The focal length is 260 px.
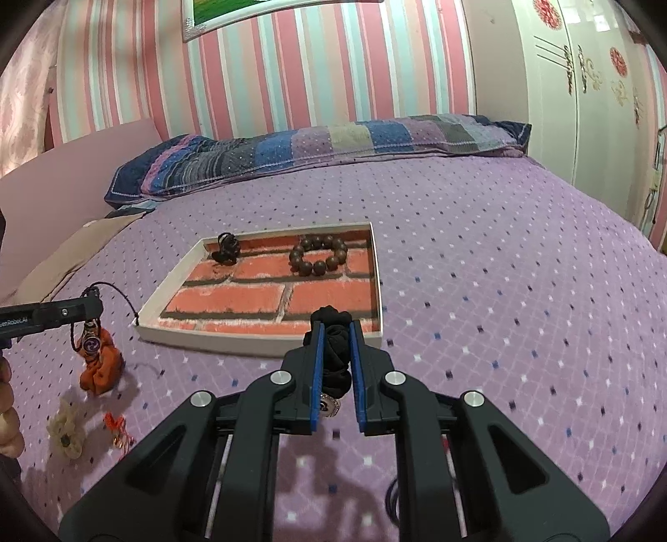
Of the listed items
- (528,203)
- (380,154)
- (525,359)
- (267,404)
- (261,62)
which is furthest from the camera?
(261,62)

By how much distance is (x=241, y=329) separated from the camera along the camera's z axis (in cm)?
30.0

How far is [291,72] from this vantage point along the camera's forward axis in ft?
4.19

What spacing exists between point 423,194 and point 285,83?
133.2 cm

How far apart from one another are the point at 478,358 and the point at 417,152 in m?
0.94

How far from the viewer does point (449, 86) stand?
126.2 centimetres

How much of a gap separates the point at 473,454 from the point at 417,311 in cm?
25.9

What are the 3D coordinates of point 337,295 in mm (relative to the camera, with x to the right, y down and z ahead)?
(6, 39, 334)

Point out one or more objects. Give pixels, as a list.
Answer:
- black bracelet (336, 350)

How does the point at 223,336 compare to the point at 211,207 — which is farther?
the point at 211,207

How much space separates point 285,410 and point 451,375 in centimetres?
20.5

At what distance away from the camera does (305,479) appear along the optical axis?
0.15 metres

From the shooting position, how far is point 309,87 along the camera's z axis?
1.34m

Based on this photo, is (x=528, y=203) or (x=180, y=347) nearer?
(x=180, y=347)

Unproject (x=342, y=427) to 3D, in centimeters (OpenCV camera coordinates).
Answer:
(0.8, 13.5, 18.5)

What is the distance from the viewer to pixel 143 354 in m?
0.27

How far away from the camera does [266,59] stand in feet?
3.99

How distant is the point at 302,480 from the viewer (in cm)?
14.6
